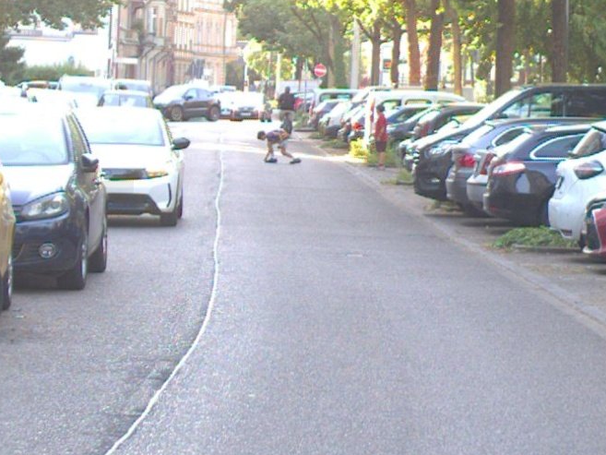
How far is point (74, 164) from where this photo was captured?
969 inches

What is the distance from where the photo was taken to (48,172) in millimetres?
25177

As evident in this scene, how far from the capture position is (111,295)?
24.7 metres

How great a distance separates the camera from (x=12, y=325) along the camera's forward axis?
791 inches

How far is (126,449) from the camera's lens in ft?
46.9

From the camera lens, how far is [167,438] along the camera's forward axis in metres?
14.8

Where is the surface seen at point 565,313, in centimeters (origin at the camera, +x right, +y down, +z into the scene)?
(211, 68, 2533)

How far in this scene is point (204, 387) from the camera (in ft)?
57.3

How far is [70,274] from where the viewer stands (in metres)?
24.6

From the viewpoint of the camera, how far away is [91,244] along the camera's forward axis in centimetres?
2453
